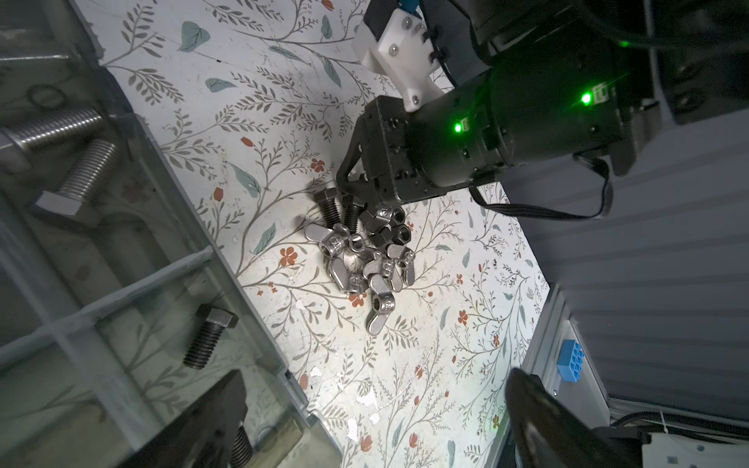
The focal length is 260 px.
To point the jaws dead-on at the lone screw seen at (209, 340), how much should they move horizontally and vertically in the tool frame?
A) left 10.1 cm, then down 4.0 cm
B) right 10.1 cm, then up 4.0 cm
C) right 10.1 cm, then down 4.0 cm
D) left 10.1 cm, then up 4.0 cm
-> A) left 10.1 cm, then down 4.0 cm
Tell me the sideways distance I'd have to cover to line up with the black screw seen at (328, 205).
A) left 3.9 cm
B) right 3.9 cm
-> A) left 3.9 cm
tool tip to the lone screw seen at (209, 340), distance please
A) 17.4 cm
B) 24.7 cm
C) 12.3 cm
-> C) 12.3 cm
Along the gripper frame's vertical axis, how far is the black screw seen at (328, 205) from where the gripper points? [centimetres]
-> up 0.2 cm
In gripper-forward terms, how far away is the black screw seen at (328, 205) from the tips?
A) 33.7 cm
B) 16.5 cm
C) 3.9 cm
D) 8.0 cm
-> B) 16.5 cm
